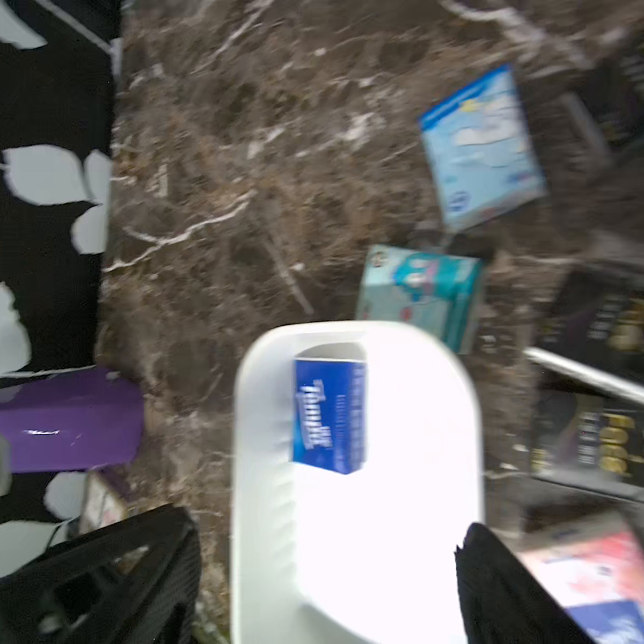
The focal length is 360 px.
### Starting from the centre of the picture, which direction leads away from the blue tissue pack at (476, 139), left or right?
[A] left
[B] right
[A]

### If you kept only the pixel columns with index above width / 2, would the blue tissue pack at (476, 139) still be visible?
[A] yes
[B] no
[A]

